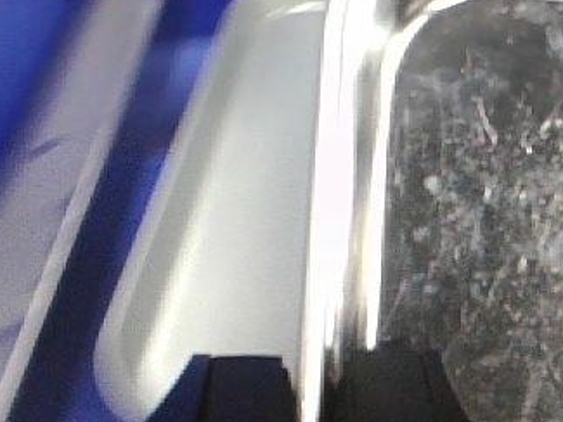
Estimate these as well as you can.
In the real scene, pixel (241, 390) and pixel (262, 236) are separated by 0.232 m, point to point.
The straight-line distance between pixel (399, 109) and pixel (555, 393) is 0.056 m.
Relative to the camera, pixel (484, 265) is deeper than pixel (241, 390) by 0.051 m.
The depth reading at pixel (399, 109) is 0.156 m.
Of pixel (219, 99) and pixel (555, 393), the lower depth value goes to pixel (555, 393).
